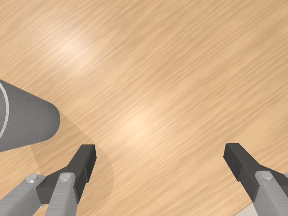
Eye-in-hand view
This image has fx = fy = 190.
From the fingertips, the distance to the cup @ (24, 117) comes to 16.2 cm.
